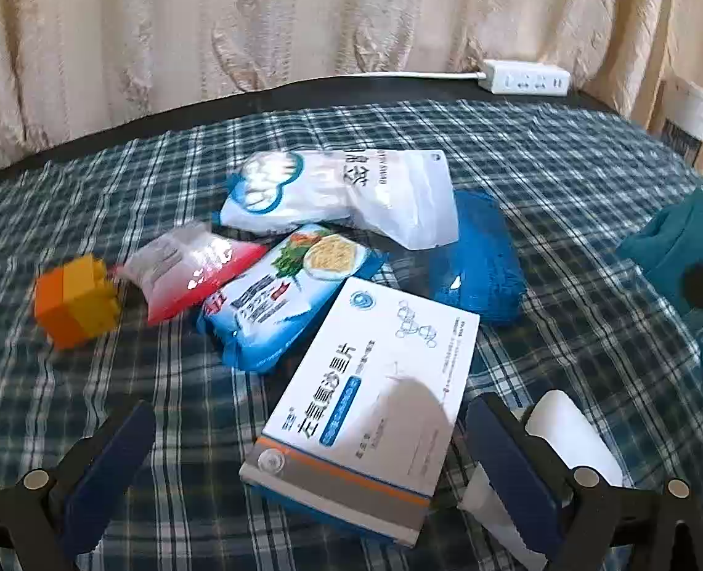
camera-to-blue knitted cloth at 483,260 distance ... 186 mm
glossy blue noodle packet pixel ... 280,298
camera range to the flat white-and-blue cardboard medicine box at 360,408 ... 131 mm
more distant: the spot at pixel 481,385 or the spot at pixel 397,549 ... the spot at pixel 481,385
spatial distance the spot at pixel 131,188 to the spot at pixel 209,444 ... 238 mm
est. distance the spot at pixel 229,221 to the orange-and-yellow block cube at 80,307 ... 93 mm
